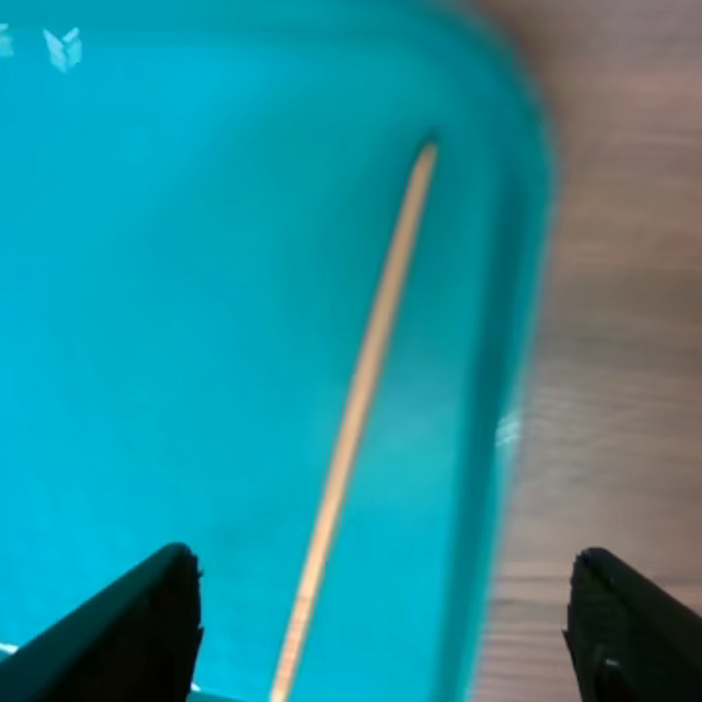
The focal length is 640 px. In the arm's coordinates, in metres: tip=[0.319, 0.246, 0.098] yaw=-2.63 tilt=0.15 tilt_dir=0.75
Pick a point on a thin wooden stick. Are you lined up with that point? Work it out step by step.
Thin wooden stick: at (385, 303)
Spot straight below the gripper: (435, 316)
Offset right in the picture ≈ -0.016 m
Offset up in the picture ≈ 0.003 m
Picture right, in the arm's axes = (cos(yaw), sin(yaw)) = (cos(-2.63), sin(-2.63)) = (-0.872, -0.490)
Picture up, in the arm's axes = (-sin(yaw), cos(yaw)) = (0.490, -0.872)
Move = offset right · picture right + offset up · picture up = -0.016 · (-0.872, -0.490) + 0.003 · (0.490, -0.872) = (0.015, 0.005) m
New position = tip + move = (0.319, 0.246) + (0.015, 0.005) = (0.334, 0.251) m
Length of the move = √(0.015² + 0.005²) = 0.016 m
Lined up (within 0.02 m)? 0.016 < 0.02, so yes
